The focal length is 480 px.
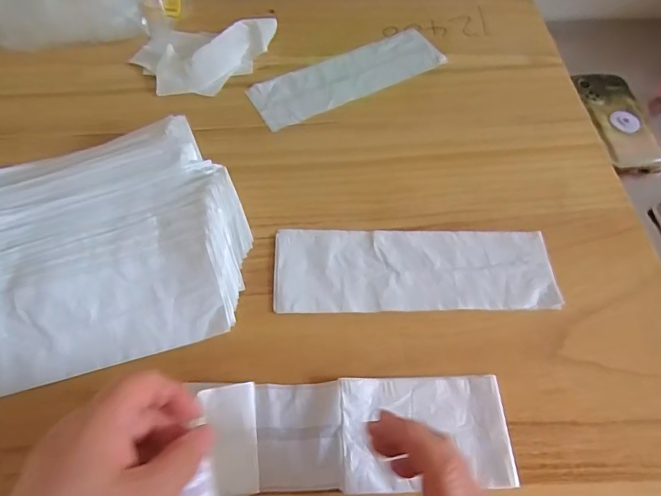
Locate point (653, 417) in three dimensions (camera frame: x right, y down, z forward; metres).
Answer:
(0.260, 0.136, 0.388)

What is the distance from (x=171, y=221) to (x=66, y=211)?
0.097 meters

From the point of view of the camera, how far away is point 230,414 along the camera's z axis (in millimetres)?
368

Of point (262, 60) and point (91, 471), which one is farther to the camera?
point (262, 60)

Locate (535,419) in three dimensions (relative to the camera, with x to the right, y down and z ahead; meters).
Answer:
(0.162, 0.136, 0.381)

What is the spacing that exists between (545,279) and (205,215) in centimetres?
30.9

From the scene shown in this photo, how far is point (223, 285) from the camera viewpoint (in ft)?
1.368

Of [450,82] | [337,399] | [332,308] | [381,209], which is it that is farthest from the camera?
[450,82]

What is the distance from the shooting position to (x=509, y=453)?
35.8 centimetres

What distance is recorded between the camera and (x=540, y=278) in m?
0.438

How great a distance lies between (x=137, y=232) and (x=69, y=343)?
10.6cm

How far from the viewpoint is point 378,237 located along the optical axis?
465mm

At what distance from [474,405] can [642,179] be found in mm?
389

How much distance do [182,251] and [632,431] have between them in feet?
1.303

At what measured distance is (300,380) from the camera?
0.402 m

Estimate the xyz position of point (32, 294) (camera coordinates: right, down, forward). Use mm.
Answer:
(-243, 38, 396)

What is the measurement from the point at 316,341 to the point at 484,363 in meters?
0.141

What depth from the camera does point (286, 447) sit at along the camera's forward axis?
36.5 cm

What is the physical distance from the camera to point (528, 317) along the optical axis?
0.418m

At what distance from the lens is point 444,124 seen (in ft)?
1.802

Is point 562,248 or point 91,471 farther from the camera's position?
point 562,248

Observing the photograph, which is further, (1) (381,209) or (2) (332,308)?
(1) (381,209)

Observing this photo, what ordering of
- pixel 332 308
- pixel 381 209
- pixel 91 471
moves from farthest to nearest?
pixel 381 209, pixel 332 308, pixel 91 471
